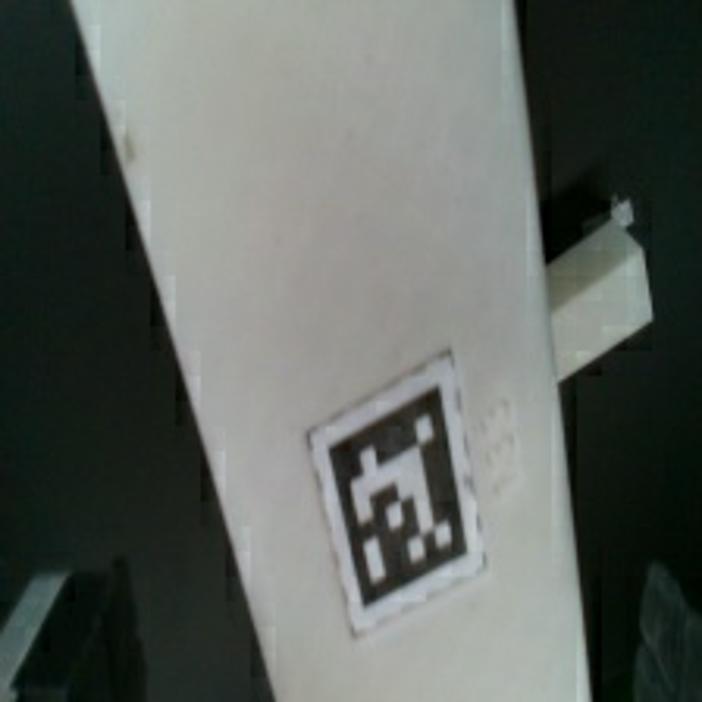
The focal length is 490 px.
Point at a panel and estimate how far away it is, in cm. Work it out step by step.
Location: (299, 283)
Opposite edges: (182, 367), (547, 326)
Apparent size = √((547 − 182)² + (367 − 326)²) = 367 px
Physical size ≈ 6.0 cm
Depth = focal length × physical size / apparent size = 490 × 6.0 / 367 = 8.0 cm
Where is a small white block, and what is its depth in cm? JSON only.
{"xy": [597, 277], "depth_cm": 22.5}
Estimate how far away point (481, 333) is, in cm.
8.2
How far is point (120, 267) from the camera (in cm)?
25.9
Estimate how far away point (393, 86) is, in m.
0.073
